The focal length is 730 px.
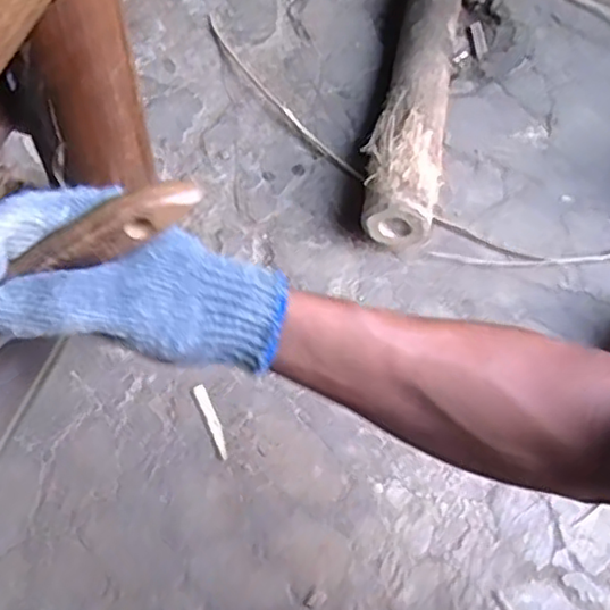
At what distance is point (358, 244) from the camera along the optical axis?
28.85 inches

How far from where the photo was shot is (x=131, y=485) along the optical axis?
2.049 feet

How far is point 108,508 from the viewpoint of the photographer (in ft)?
2.02

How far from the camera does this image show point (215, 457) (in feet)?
2.09

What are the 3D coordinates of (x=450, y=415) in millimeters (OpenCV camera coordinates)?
(73, 56, 372)

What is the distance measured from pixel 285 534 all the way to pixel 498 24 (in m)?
0.62

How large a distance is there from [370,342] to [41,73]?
0.21 m

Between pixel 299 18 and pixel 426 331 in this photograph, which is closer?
pixel 426 331

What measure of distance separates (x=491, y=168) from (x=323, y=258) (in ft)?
0.69

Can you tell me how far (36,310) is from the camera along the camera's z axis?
1.013 feet

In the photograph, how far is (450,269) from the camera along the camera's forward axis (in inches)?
28.47

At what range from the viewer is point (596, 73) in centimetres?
82.6

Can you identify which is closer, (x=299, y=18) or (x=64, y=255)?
(x=64, y=255)

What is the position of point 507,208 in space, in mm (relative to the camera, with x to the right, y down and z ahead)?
(205, -98, 746)

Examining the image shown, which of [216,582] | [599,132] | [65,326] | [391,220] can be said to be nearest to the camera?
[65,326]

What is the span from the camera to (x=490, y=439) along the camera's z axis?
1.229ft

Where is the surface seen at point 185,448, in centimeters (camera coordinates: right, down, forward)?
(-10.6, 12.7, 64.0)

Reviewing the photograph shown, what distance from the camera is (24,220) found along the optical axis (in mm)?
310

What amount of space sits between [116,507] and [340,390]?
32.5 centimetres

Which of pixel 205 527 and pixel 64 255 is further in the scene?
pixel 205 527

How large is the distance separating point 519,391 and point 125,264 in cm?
20.2

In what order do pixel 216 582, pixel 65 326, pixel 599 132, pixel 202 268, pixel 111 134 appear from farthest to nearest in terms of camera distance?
pixel 599 132 > pixel 216 582 > pixel 111 134 > pixel 202 268 > pixel 65 326

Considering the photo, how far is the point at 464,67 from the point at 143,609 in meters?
0.66
